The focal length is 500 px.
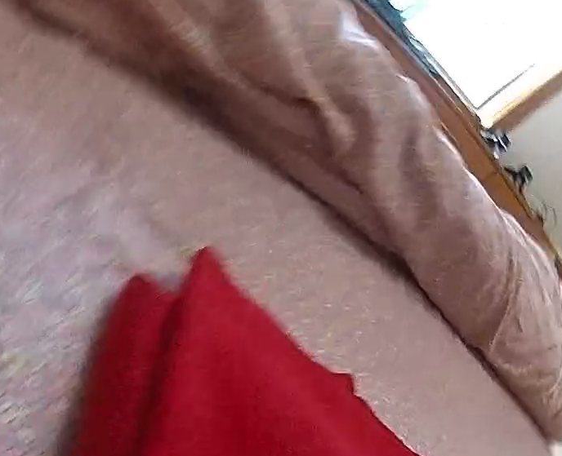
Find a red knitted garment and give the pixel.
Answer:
(222, 435)

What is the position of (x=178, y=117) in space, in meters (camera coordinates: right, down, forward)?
(-0.094, -0.110, 0.476)

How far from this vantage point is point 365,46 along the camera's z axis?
0.587m

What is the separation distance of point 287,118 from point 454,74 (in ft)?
8.341

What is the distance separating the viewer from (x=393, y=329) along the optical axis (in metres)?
0.512

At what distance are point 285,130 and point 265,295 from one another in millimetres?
255

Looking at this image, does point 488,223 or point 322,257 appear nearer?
point 322,257

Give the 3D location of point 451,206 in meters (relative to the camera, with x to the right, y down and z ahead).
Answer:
(0.218, -0.036, 0.623)

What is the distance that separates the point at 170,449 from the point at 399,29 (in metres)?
2.559

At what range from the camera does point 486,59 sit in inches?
105.05

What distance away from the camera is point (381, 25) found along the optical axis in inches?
86.17

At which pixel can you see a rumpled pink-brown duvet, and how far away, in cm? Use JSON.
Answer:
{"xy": [262, 19], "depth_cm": 51.1}

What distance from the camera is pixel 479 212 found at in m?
0.653

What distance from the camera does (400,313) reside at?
0.562 metres

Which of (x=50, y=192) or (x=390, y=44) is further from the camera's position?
(x=390, y=44)

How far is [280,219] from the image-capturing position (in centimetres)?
47.6

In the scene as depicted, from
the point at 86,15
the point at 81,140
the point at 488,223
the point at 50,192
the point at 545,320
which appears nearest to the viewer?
the point at 50,192

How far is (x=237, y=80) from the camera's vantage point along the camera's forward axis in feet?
1.688

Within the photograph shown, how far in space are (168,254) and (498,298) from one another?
58.0 centimetres
